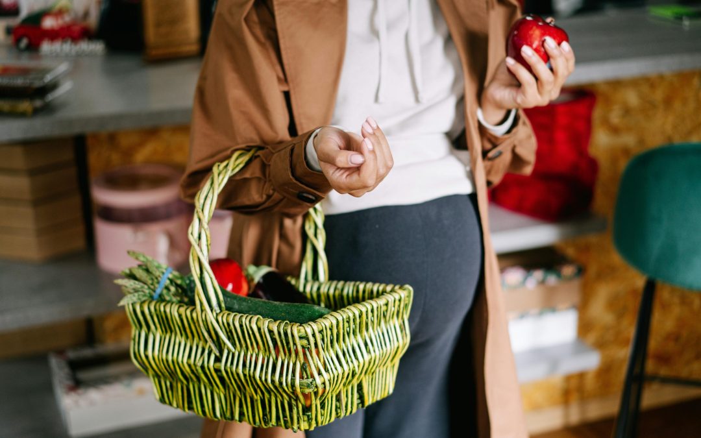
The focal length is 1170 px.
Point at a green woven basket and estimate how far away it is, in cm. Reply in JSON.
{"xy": [247, 344], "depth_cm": 152.7}
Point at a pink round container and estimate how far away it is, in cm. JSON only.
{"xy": [140, 216], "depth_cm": 212.0}
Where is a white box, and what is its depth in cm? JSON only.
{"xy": [542, 329], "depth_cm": 240.9}
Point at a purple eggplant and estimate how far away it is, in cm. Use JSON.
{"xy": [273, 286], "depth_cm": 165.8}
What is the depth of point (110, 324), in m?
2.426
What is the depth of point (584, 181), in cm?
226.5
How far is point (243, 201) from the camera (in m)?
1.668
